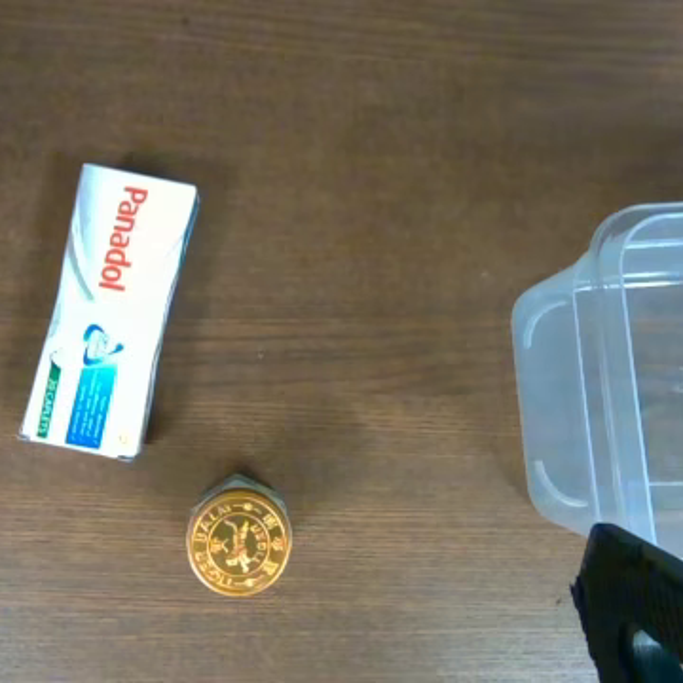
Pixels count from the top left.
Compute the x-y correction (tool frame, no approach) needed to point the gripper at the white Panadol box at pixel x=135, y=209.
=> Left: 65mm; up: 7mm.
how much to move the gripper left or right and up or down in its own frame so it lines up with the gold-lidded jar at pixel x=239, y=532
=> Left: 17mm; down: 93mm.
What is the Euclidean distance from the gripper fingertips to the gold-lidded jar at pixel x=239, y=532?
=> 142mm.
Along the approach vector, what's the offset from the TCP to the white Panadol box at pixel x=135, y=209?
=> 194mm.
